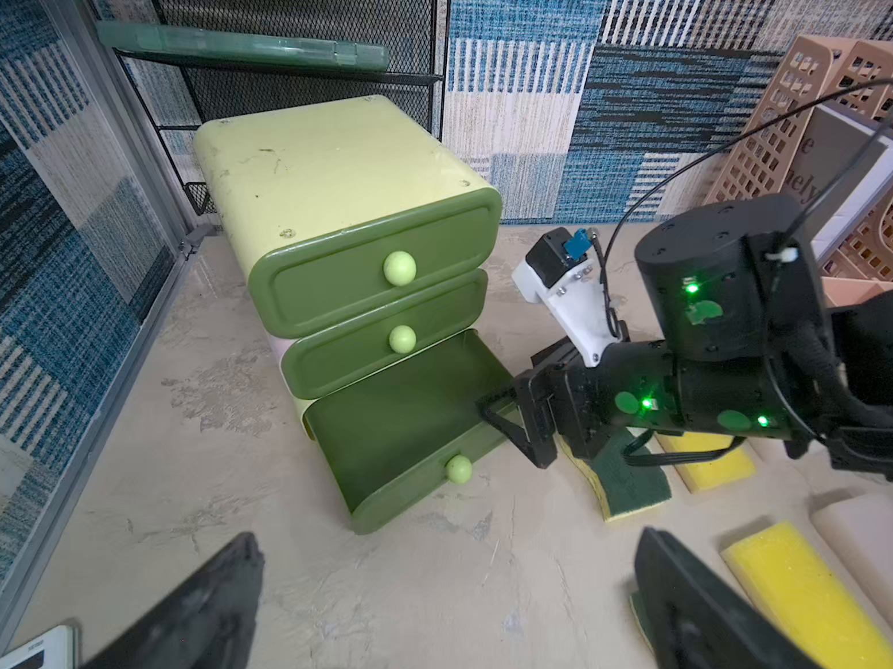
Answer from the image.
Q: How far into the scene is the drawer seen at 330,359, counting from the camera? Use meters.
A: 0.31m
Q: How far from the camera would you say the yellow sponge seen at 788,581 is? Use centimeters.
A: 32cm
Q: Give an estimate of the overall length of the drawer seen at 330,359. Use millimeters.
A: 189mm
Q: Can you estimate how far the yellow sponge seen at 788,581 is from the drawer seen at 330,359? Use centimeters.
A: 42cm
